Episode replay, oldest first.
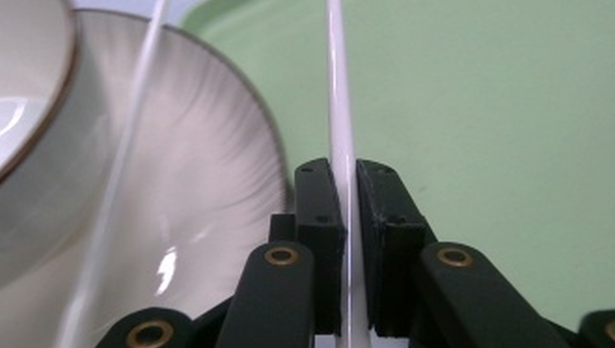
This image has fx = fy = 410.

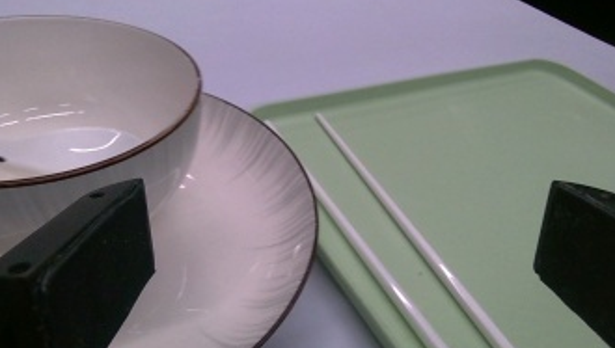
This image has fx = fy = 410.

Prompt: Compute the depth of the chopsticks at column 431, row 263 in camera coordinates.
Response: 20.6 cm.

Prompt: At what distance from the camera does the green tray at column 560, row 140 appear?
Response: 32.8 cm.

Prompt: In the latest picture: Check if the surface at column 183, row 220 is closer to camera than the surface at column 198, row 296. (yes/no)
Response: No.

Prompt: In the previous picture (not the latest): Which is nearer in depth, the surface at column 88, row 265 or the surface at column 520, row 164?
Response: The surface at column 88, row 265.

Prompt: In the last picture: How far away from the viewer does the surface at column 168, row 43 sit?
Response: 17.7 cm.

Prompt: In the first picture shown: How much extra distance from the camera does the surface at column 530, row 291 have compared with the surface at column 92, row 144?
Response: 3.5 cm.

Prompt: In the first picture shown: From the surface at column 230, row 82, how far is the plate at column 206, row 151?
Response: 3.0 cm.

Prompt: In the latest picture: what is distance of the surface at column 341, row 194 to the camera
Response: 23.3 cm.

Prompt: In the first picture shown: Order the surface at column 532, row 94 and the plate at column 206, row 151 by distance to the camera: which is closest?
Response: The plate at column 206, row 151.

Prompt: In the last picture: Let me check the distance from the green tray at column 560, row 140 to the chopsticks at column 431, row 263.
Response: 20.0 cm.

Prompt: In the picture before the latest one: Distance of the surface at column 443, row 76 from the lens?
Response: 20.3 cm.

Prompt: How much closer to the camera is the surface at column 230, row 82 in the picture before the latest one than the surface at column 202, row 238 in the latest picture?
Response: 2.6 cm.

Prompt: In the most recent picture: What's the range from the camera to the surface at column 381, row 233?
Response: 21.7 cm.

